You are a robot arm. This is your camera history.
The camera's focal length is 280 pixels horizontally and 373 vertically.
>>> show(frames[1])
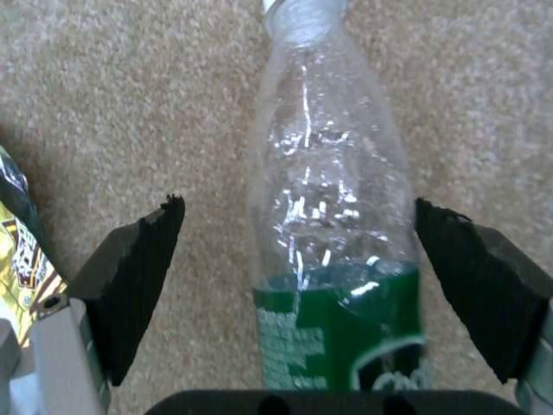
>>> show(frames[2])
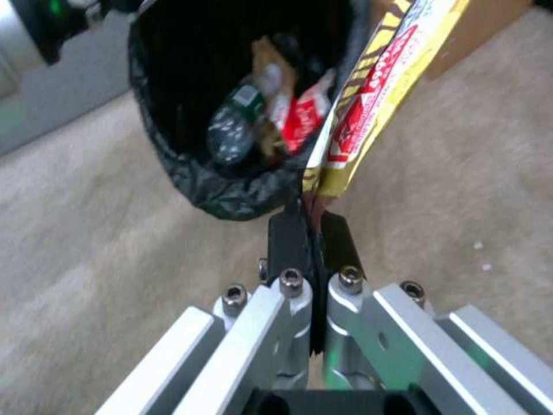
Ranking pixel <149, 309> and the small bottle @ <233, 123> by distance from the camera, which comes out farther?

Pixel <149, 309>.

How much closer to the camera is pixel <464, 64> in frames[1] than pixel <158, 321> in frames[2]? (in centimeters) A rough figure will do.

33 cm.

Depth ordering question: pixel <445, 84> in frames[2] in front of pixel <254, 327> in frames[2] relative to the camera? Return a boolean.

False

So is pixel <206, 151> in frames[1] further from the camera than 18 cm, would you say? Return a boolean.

False

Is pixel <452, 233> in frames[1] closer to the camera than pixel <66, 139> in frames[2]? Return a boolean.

True

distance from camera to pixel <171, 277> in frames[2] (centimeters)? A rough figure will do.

50 cm.

